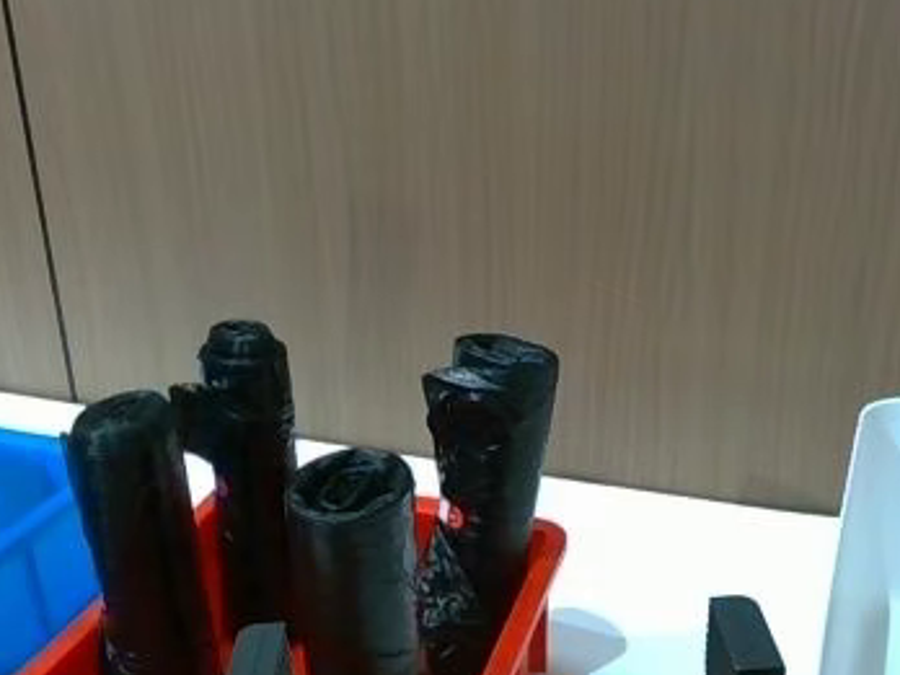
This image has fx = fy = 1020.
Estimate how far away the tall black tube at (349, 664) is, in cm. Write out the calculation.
Physical span ≈ 3.8 cm
Endpoints: (309, 668), (422, 657)
Span in the image = √((422 − 309)² + (668 − 657)²) = 114 px
Distance from the camera = focal length × physical span / span in the image = 1020 × 3.8 / 114 = 34.0 cm
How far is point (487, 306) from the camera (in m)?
0.630
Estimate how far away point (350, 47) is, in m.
0.599
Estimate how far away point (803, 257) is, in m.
0.557
